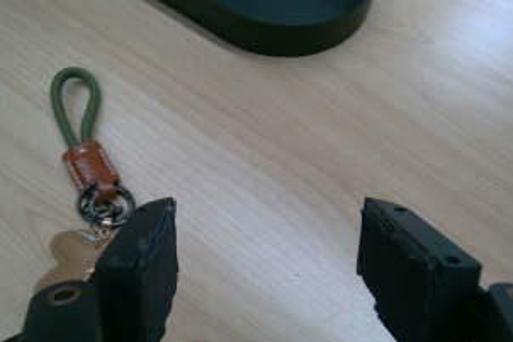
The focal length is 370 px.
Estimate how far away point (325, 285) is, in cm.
21.5
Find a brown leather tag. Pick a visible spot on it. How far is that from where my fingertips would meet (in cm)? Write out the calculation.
Where the fingertips would meet: at (266, 225), depth ≈ 11.2 cm
Brown leather tag: at (85, 160), depth ≈ 22.7 cm
Forward = object depth − fingertip depth = 22.7 − 11.2 = 11.5 cm
Right of the fingertips ≈ -10.2 cm
Down from the fingertips ≈ -3.3 cm
Straight-line distance = √(forward² + right² + down²) = √(11.5² + (-10.2)² + (-3.3)²) = 15.7 cm
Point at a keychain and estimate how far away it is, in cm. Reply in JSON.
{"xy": [77, 245], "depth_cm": 21.7}
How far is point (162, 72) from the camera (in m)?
0.268
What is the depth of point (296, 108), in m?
0.259
